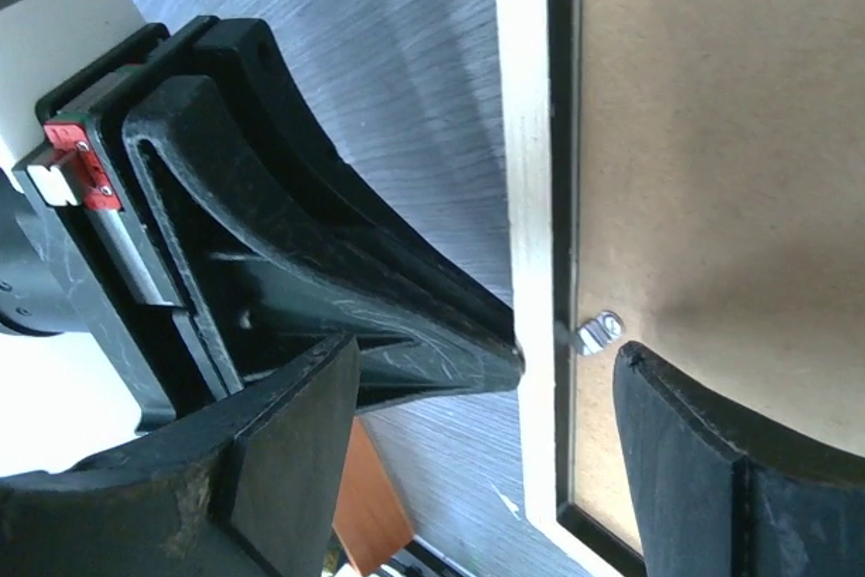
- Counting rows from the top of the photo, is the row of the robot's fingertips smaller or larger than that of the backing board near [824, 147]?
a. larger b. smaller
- a. larger
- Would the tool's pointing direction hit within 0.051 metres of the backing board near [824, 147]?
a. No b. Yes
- a. No
